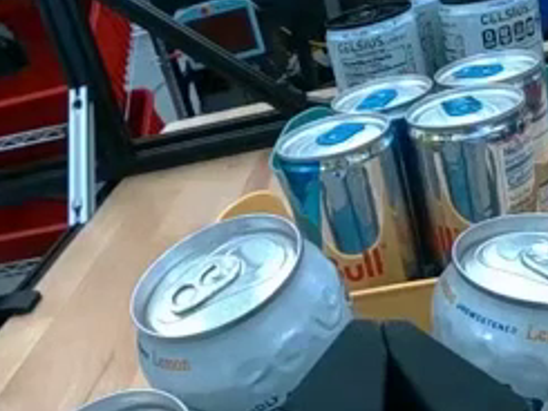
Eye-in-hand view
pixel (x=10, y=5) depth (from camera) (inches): 67.7
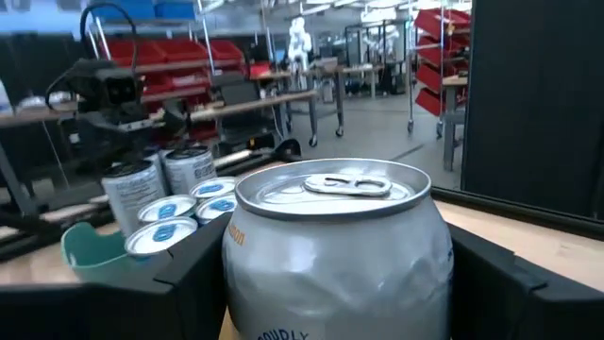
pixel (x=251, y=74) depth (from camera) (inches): 135.1
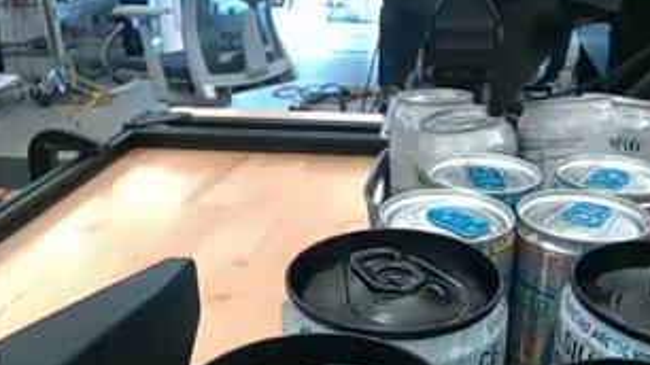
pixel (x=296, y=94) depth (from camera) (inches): 128.6
